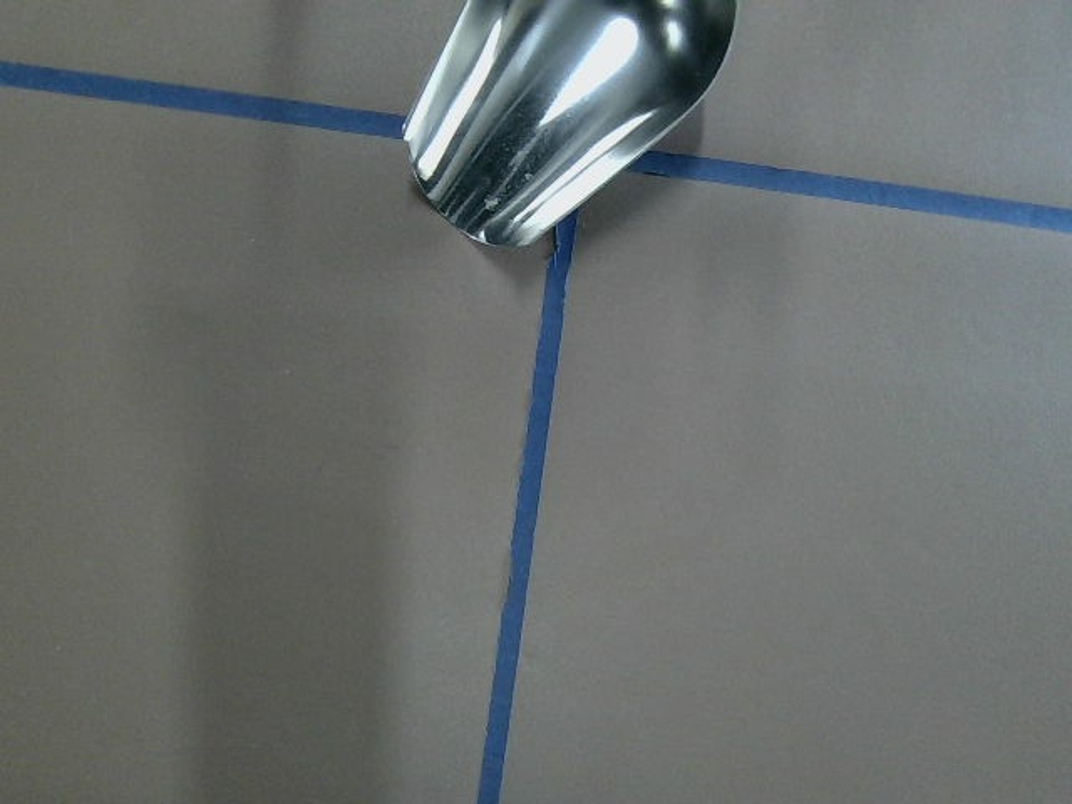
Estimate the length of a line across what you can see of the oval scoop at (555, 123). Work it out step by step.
True size ≈ 11.0 cm
Edges: (406, 123), (675, 123)
Size in pixels = 675 − 406 = 269 px
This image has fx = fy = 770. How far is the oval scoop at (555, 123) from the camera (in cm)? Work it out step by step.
Depth = focal length × true size / size in pixels = 770 × 11.0 / 269 = 31.5 cm
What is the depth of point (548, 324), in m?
0.339
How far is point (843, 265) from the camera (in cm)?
34.1
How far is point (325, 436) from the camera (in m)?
0.340
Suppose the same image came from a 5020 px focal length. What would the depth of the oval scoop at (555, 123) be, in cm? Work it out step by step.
Depth = focal length × true size / size in pixels = 5020 × 11.0 / 269 = 205.3 cm
